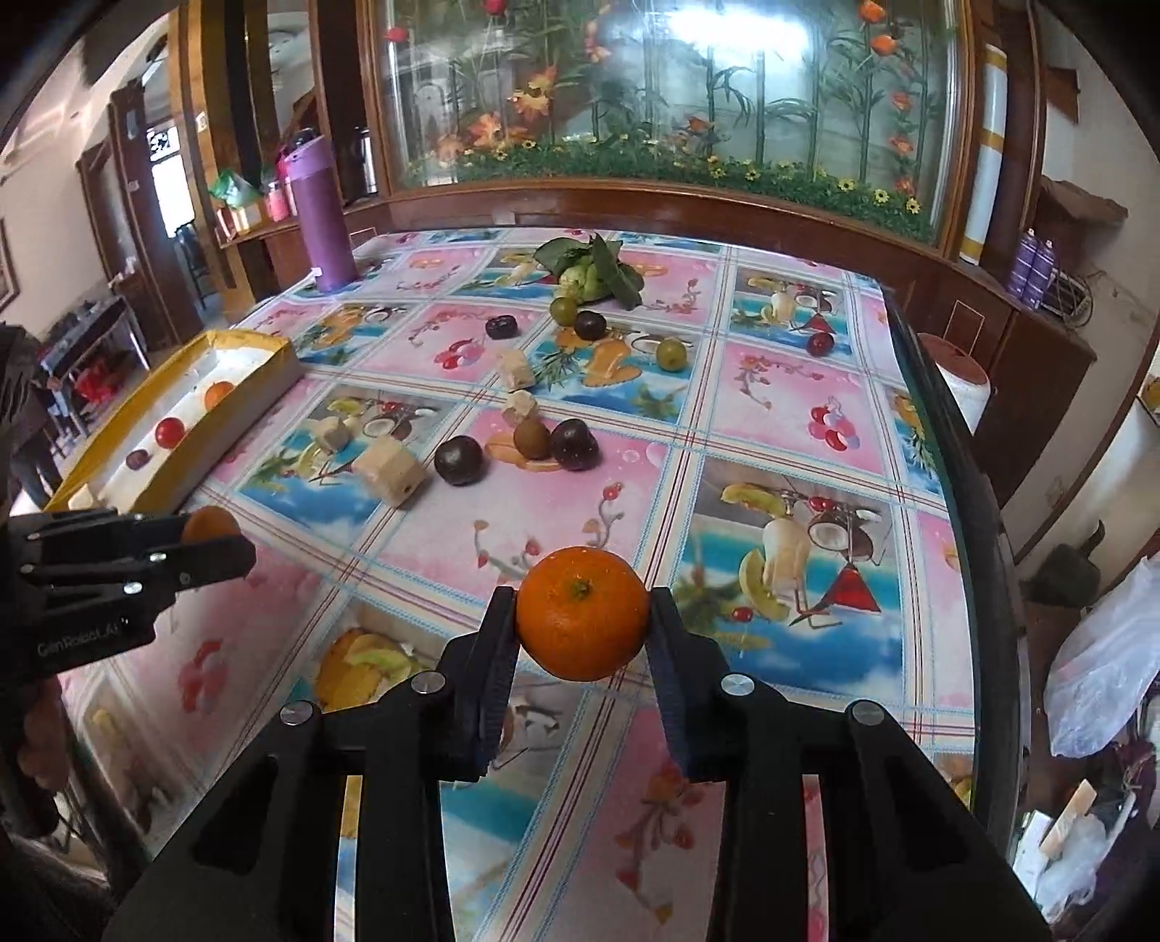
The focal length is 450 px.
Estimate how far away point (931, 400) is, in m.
0.293
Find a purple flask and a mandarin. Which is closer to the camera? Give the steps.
Purple flask: at (308, 164), depth ≈ 37.3 cm
Mandarin: at (581, 603), depth ≈ 10.2 cm
Compare the depths: 10.2 < 37.3
Closer: mandarin
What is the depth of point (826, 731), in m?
0.065
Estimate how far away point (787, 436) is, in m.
0.267
